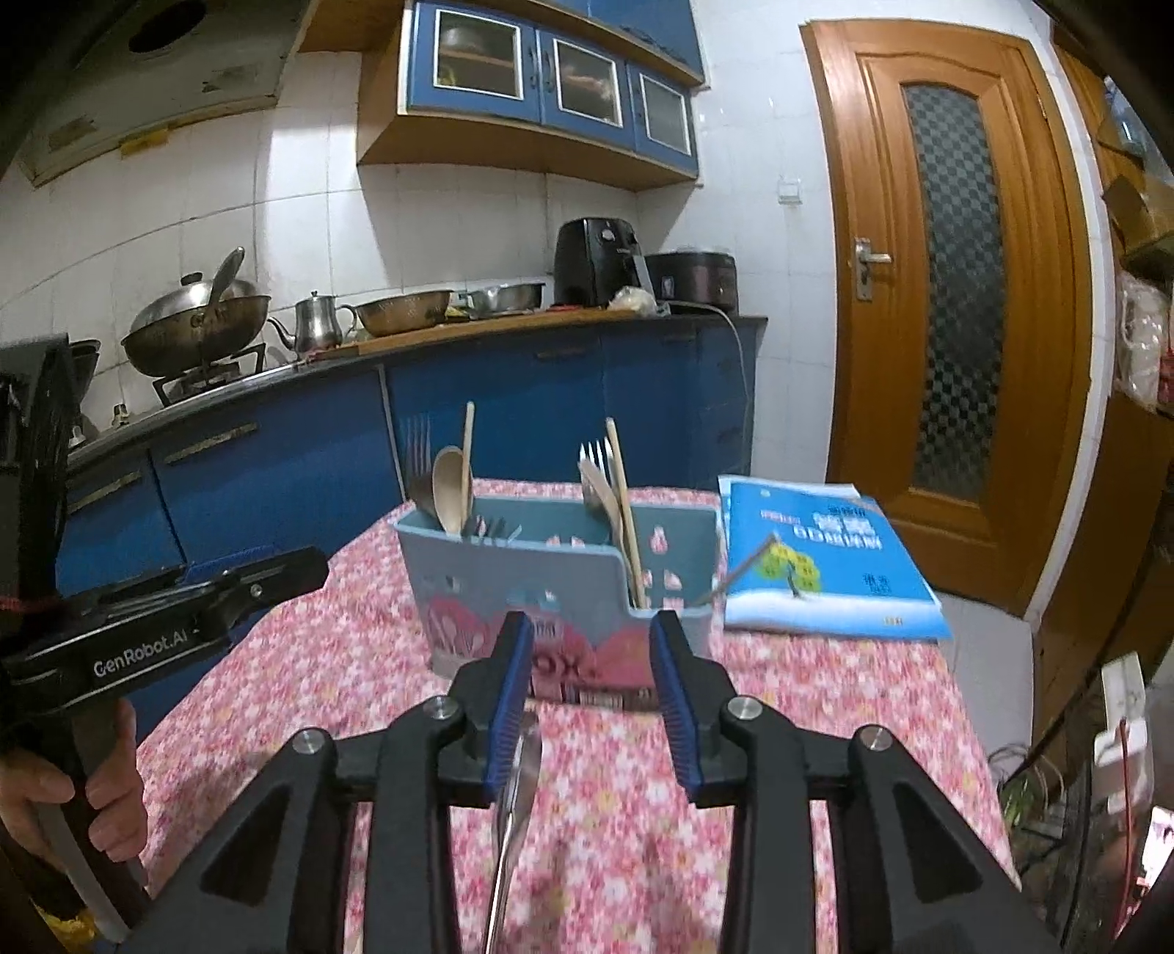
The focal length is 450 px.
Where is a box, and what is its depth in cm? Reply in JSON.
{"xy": [569, 584], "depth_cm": 22.6}
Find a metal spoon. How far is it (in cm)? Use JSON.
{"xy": [515, 803], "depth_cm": 19.4}
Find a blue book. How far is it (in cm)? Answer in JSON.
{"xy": [837, 571], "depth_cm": 35.6}
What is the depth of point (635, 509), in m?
0.272
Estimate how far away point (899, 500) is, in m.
1.150
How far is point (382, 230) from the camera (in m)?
0.923
